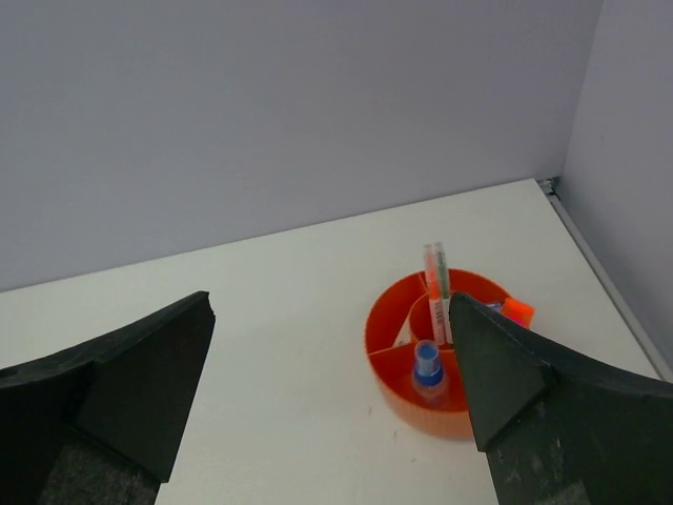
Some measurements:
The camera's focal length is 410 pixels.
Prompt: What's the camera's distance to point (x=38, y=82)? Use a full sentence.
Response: Relative to the camera, point (x=38, y=82) sits at a depth of 0.445 m.

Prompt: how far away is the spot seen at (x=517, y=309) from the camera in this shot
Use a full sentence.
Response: In camera coordinates, the spot seen at (x=517, y=309) has a depth of 0.360 m.

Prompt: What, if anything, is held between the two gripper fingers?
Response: Nothing

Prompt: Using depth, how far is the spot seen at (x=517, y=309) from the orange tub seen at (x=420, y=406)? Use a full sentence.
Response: The orange tub seen at (x=420, y=406) lies at a distance from the spot seen at (x=517, y=309) of about 0.120 m.

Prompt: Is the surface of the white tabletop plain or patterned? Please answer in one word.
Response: Plain

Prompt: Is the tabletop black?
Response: No, it is white.

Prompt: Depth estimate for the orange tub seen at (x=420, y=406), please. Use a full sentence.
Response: Measured from the camera, the orange tub seen at (x=420, y=406) is 0.343 m away.

